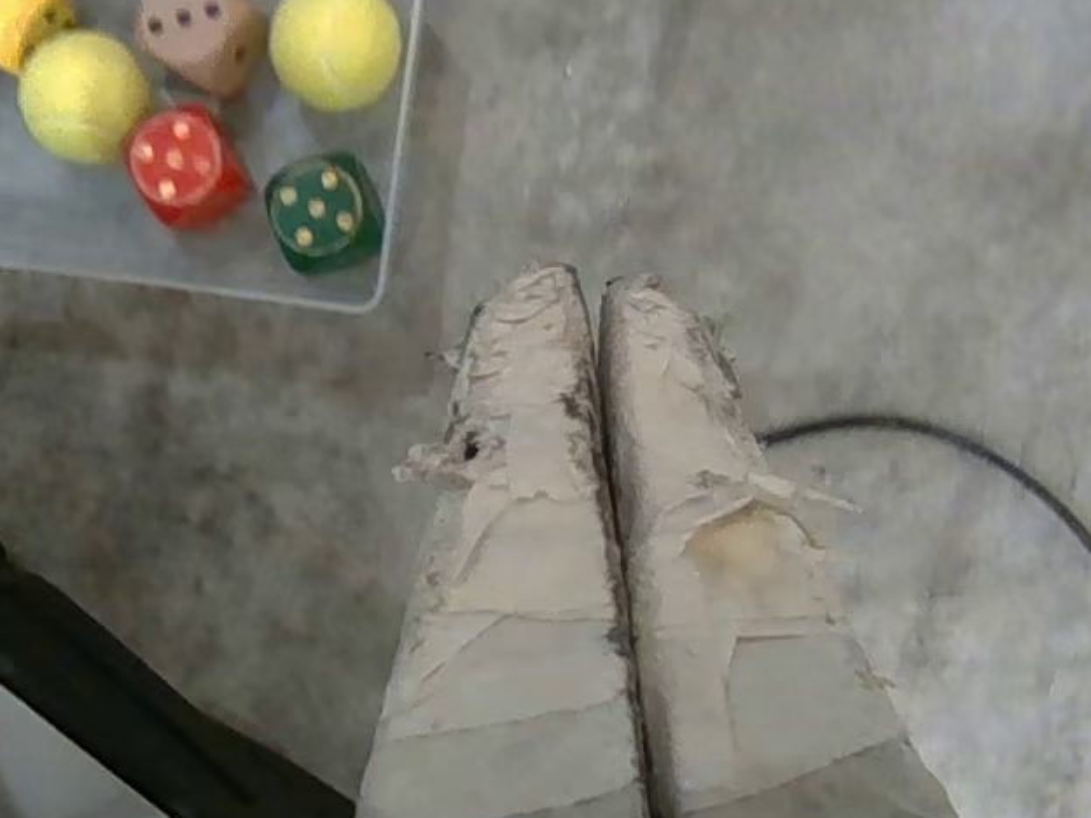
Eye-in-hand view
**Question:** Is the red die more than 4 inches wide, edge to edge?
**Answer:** no

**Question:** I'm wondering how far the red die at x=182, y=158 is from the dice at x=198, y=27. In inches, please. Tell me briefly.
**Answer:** Best guess: 2.6 inches.

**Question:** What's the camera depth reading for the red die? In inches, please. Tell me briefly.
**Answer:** Depth: 22.0 inches.

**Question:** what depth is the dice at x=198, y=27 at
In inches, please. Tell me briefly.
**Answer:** Depth: 22.0 inches.

